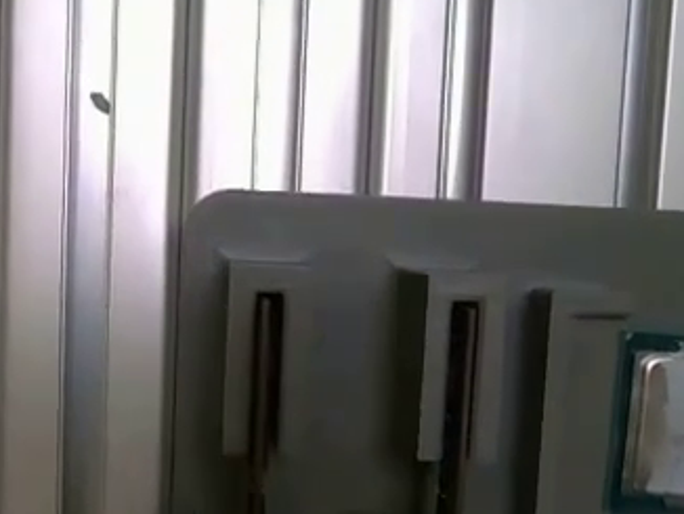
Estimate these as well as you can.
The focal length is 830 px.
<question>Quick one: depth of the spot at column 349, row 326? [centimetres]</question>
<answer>17.2</answer>
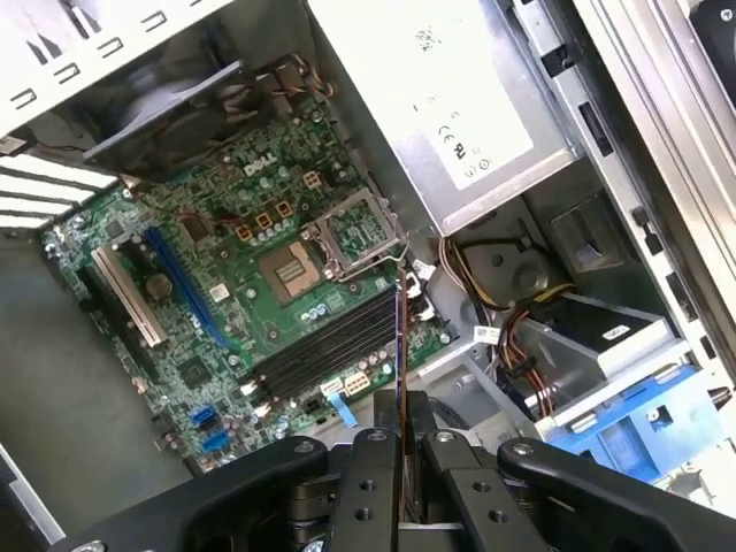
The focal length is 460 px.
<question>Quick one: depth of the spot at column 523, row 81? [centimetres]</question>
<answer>21.7</answer>
